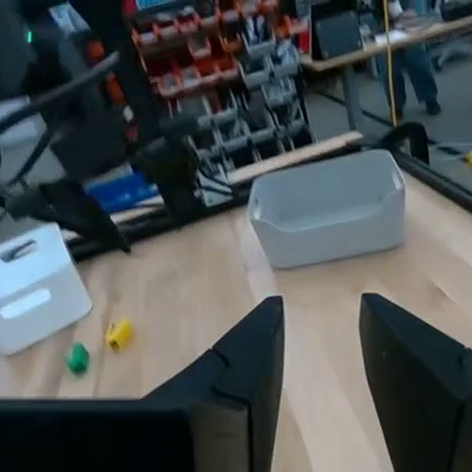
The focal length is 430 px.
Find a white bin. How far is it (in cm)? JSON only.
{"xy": [325, 205], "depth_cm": 63.4}
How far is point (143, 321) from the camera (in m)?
0.532
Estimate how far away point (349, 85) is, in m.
2.567
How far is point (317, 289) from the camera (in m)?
0.500
